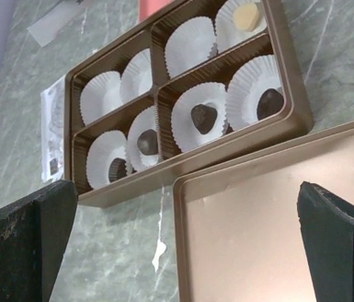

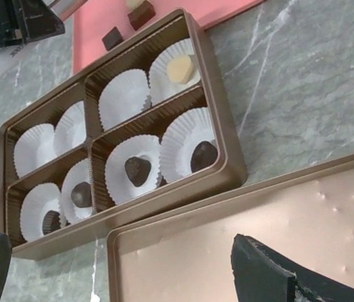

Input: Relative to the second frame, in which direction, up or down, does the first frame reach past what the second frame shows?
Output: Down.
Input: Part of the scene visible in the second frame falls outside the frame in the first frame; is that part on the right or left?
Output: Right.
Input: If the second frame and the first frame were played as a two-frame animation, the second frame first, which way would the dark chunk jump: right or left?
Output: Right.
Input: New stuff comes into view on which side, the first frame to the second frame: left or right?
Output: Right.
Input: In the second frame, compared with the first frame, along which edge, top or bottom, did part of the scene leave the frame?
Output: Bottom.
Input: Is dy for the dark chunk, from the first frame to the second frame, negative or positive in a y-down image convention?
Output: Positive.
